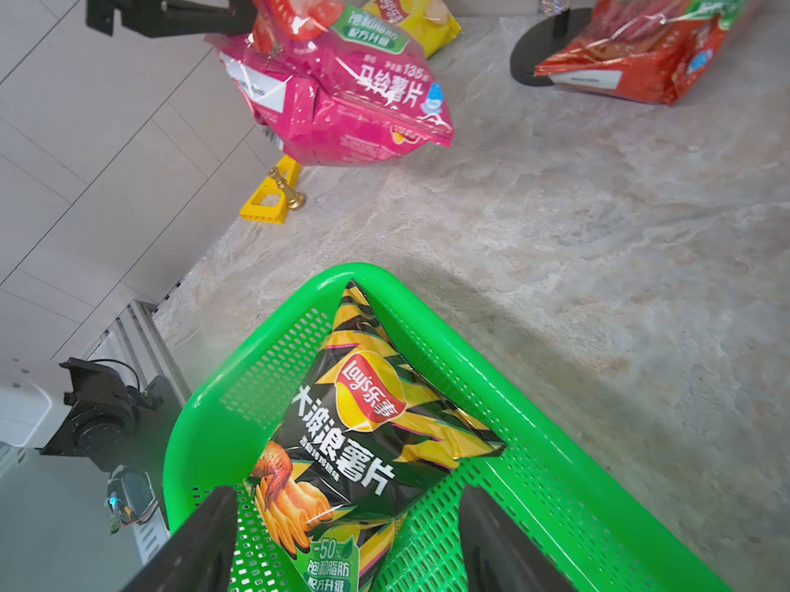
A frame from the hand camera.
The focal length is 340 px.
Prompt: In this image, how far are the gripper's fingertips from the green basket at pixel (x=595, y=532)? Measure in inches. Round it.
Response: 7 inches.

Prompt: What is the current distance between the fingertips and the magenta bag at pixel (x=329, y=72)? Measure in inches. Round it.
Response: 11 inches.

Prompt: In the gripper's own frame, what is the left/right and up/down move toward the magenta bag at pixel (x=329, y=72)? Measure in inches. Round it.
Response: Left by 1 inch, up by 5 inches.

